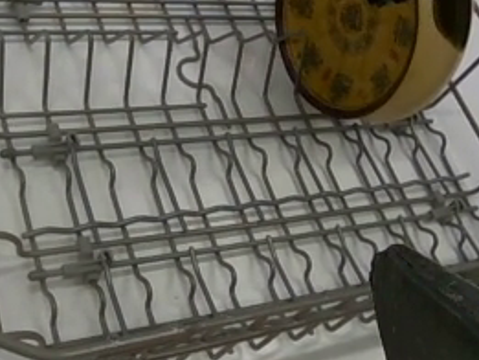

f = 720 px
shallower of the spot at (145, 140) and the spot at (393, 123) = spot at (145, 140)
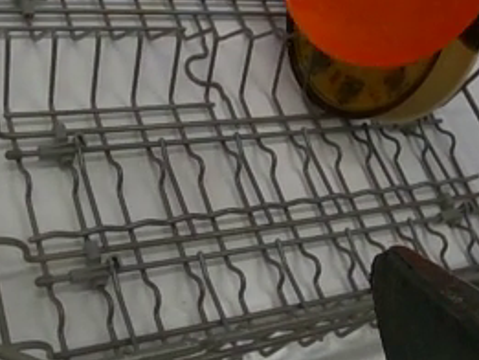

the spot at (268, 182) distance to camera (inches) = 19.7
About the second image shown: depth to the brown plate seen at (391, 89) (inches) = 20.0
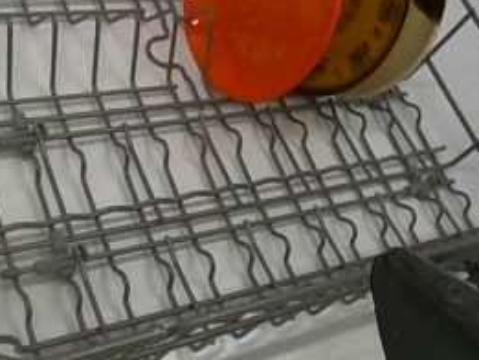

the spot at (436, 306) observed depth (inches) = 4.5
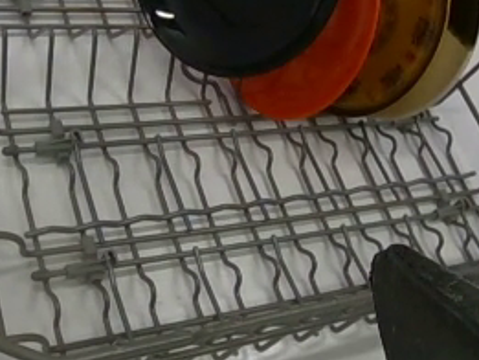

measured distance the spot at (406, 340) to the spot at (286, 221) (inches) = 14.0
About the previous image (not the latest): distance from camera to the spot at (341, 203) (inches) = 20.1
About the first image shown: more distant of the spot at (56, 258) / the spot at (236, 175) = spot at (236, 175)
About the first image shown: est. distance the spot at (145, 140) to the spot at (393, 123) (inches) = 8.7
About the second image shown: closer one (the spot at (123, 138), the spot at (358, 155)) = spot at (123, 138)
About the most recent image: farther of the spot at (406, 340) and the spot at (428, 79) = spot at (428, 79)
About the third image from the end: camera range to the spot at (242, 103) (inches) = 20.7
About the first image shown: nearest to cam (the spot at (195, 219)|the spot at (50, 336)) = spot at (50, 336)
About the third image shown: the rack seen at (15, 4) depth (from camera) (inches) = 19.0
